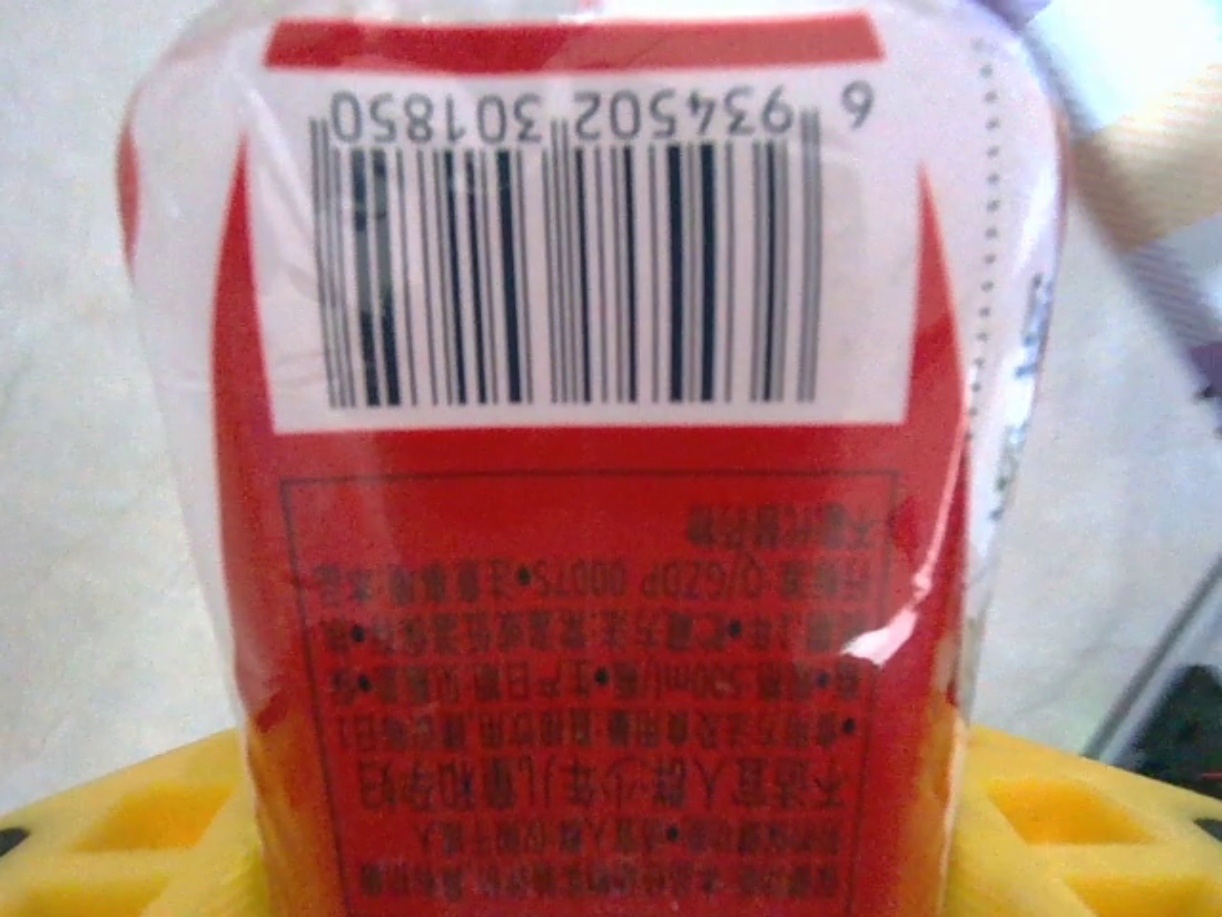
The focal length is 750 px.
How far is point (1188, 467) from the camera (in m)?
0.472
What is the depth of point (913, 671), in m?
0.054
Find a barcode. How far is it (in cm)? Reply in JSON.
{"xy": [558, 272], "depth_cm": 4.7}
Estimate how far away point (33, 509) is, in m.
0.267
